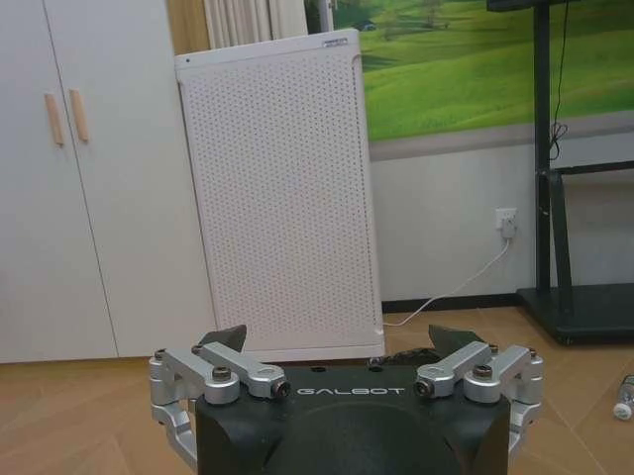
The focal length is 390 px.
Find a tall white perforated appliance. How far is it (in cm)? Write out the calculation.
Position in the image: (273, 109)
Edge pixels: (266, 43), (296, 359)
Size in pixels = √((296 − 266)² + (359 − 43)²) = 317 px
Actual size ≈ 96.4 cm
Depth = focal length × actual size / size in pixels = 390 × 96.4 / 317 = 118.6 cm
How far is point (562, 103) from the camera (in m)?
1.507
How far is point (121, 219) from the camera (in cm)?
129.0
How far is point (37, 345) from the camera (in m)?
1.414
